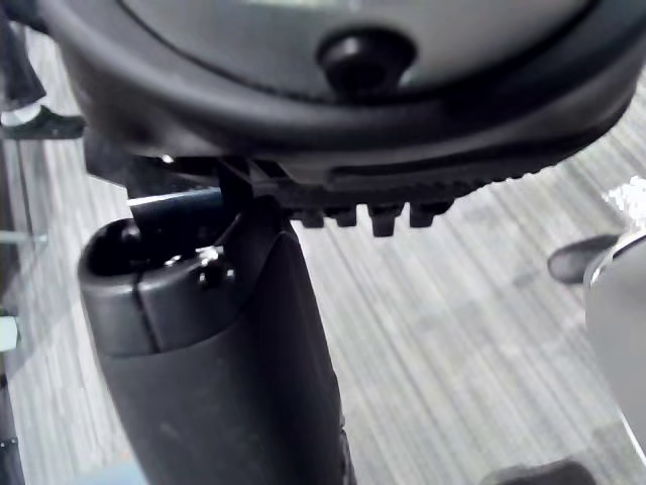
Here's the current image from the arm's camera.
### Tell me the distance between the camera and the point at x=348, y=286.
27.5 inches

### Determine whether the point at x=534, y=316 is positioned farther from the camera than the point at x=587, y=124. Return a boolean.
true

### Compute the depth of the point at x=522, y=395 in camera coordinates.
21.6 inches

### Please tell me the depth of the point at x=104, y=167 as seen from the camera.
2.6 inches

